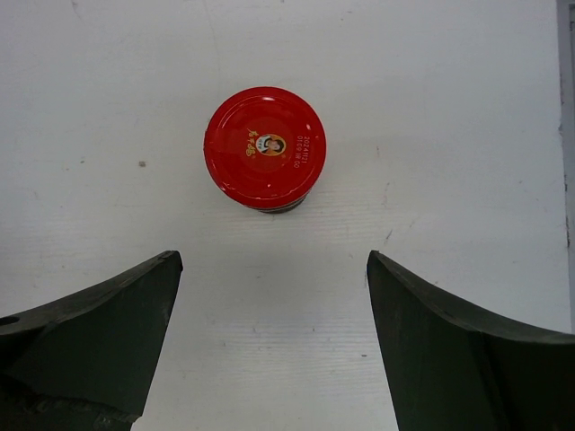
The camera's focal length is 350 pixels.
Prompt: I'm wondering how far the spot at pixel (86, 398) is from the spot at pixel (215, 284). Use centimeters. Digits only.
Response: 24.1

Prompt: Pick the nearer of the spot at pixel (567, 253) and the spot at pixel (86, 398).
Response: spot at pixel (86, 398)

Prompt: Using depth, how far is the spot at pixel (12, 113) from the spot at pixel (29, 220) (centimeters)? Digits only.
Response: 10.1

